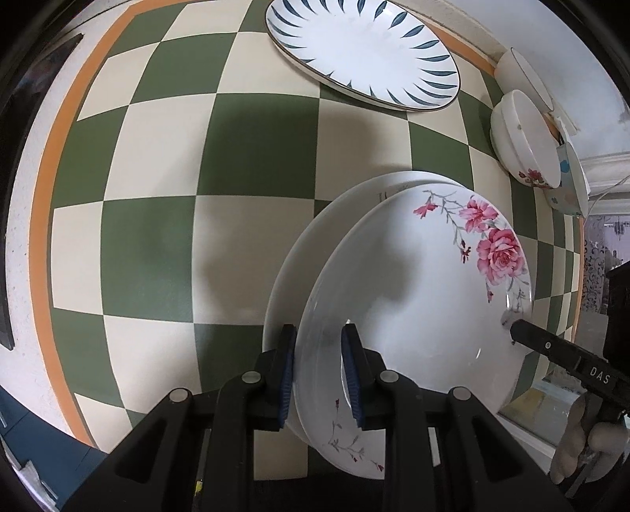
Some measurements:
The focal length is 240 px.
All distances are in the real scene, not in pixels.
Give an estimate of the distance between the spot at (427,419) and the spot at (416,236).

10.7 centimetres

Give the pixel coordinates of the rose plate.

(413,307)

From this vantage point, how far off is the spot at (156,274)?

12.7 centimetres

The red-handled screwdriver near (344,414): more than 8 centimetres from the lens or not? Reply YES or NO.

Can't see any red-handled screwdriver

